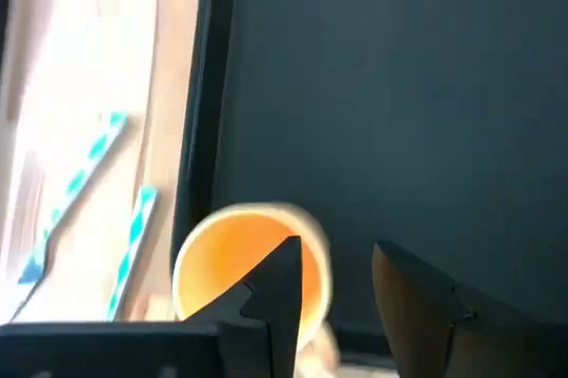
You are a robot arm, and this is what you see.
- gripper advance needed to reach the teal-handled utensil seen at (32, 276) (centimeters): 15
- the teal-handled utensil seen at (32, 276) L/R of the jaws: left
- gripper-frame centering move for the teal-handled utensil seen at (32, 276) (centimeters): 25 to the left and 11 down
